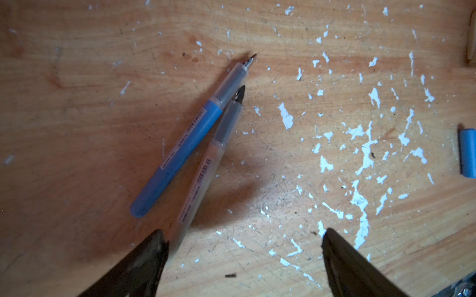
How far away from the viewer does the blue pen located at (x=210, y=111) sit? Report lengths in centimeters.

Approx. 10.5 centimeters

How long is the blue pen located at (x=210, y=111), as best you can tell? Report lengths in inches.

Approx. 4.6 inches

